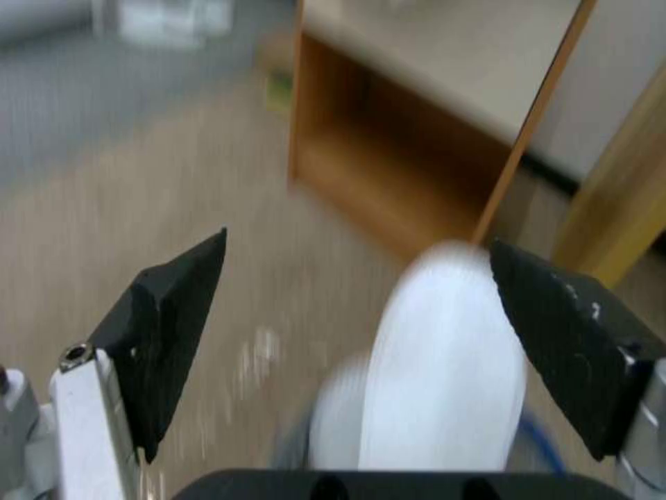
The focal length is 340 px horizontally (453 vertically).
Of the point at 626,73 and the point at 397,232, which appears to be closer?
the point at 397,232

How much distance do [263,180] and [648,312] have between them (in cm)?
86.5

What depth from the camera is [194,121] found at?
81.8cm

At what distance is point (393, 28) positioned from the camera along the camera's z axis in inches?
19.15

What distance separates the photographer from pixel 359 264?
0.663 meters

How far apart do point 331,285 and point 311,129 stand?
27.7 centimetres

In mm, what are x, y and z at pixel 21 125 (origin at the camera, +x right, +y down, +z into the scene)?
(-661, -199, 718)

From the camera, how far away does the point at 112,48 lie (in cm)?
92.7

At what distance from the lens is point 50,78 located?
2.678ft

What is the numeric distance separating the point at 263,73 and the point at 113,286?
2.082 feet

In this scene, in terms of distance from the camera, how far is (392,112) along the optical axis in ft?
2.773

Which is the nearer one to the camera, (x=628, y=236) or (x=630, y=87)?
(x=628, y=236)

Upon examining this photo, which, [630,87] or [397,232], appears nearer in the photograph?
[397,232]

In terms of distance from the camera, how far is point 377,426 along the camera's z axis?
0.706 ft

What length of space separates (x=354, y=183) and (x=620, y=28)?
65.6 cm

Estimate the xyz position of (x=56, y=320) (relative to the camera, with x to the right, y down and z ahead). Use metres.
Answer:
(-0.414, 0.079, 0.506)

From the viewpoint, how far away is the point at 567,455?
534 mm

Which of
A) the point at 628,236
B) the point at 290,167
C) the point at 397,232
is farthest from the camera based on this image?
the point at 290,167

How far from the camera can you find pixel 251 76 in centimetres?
97.1

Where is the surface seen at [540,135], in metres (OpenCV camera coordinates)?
(0.570, -0.236, 0.924)

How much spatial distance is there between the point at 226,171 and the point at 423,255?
43.9 centimetres

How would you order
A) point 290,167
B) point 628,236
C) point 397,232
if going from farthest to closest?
point 290,167 > point 397,232 > point 628,236

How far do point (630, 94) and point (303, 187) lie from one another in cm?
76.7
